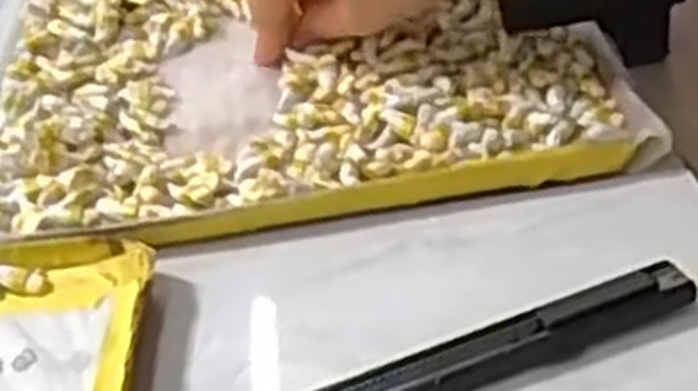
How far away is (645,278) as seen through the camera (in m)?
0.33

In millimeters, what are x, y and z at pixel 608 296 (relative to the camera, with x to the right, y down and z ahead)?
(72, 28, 322)

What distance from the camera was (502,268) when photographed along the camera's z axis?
0.35 metres

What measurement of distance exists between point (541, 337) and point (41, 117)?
0.706 feet

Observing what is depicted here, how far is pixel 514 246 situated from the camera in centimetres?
36.2

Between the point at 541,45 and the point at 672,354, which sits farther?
the point at 541,45

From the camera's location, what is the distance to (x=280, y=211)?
0.38 metres

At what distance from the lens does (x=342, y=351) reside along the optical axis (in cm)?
32.8

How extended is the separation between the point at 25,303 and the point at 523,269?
156mm

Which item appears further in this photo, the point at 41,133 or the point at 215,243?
the point at 41,133

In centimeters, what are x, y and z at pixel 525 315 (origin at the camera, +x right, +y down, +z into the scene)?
(4.9, 3.3, 32.0)

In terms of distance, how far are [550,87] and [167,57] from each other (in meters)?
0.17

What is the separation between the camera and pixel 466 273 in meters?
0.35

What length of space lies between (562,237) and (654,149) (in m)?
0.05

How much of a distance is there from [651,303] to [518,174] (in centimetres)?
7.7

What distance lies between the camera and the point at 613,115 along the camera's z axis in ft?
1.33

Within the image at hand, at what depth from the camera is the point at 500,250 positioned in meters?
0.36

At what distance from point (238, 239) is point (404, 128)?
75 mm

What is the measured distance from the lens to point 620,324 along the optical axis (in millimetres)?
318

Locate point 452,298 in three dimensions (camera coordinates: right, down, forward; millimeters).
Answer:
(31, 30, 342)

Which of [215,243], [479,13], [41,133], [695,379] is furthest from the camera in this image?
[479,13]

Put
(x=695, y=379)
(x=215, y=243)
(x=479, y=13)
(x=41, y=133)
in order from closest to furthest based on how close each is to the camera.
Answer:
(x=695, y=379) < (x=215, y=243) < (x=41, y=133) < (x=479, y=13)

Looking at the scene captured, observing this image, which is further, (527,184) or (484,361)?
(527,184)
